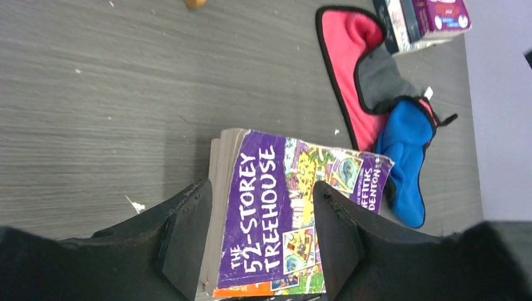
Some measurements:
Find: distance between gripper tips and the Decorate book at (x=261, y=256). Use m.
approx. 0.114 meters
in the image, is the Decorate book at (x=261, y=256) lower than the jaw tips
yes
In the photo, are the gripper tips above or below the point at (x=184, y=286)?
above
